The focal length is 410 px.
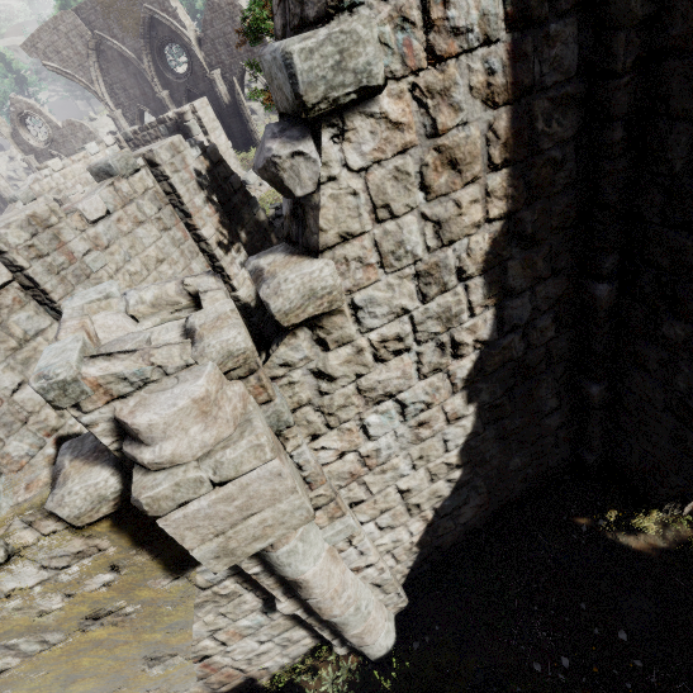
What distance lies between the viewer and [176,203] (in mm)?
10196

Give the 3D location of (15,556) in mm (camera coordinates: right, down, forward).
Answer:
(-2962, 1885, 3771)

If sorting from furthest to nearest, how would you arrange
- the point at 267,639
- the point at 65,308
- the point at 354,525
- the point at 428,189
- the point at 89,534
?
the point at 267,639 → the point at 354,525 → the point at 89,534 → the point at 65,308 → the point at 428,189

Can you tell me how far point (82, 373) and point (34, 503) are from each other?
1611 mm

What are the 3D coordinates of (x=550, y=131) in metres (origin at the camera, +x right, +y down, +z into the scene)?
(1.84, -1.94, 3.57)

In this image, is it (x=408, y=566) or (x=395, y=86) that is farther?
(x=408, y=566)

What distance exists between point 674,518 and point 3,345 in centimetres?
1071

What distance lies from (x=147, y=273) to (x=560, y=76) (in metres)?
8.75

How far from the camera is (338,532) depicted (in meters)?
4.74

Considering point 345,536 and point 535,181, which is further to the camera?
point 345,536

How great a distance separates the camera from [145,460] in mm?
2906

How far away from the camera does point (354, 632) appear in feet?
18.4

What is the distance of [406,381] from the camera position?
4.44 meters

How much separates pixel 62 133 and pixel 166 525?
33880 mm

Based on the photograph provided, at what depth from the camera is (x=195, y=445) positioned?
2.91m

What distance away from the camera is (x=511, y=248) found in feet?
13.3

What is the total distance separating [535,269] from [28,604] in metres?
6.16

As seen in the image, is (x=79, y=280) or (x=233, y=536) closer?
(x=233, y=536)

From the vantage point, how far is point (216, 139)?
19.4 m

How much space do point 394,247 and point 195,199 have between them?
8.66 m

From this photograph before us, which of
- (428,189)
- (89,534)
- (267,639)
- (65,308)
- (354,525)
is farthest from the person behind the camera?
(267,639)

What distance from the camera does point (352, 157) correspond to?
306cm

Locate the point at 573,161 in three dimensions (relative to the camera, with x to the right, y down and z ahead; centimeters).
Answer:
(220, -179, 382)
